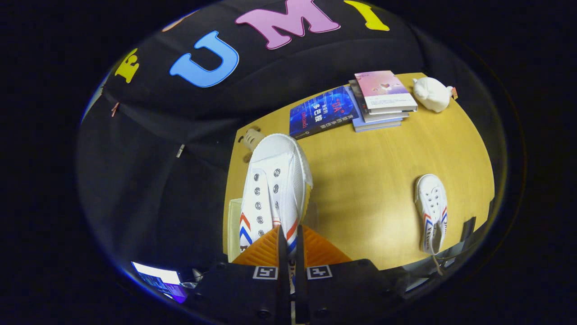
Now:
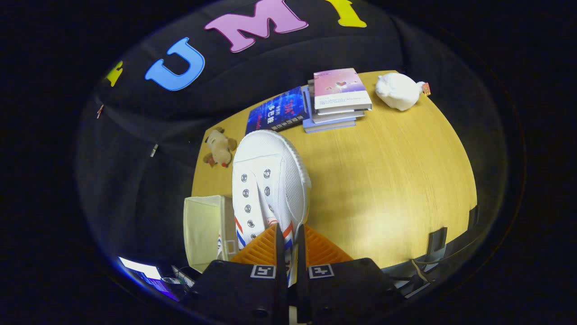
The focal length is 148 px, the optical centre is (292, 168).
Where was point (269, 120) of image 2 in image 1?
[317, 118]
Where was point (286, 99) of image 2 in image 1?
[332, 98]
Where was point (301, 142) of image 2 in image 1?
[351, 140]
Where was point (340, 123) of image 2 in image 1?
[388, 122]
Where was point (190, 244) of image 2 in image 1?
[232, 249]
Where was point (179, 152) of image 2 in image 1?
[207, 153]
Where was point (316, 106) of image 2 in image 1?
[369, 106]
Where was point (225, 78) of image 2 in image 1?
[261, 76]
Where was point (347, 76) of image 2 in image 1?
[387, 78]
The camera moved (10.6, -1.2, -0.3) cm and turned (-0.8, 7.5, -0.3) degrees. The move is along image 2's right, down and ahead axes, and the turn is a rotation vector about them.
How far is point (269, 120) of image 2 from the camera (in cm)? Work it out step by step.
Same point in image 1: (317, 118)
Lens distortion: too large to triangulate
Depth by eye ≈ 48.9 cm
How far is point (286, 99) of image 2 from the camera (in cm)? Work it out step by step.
Same point in image 1: (332, 98)
Lens distortion: too large to triangulate
Depth by eye ≈ 48.9 cm
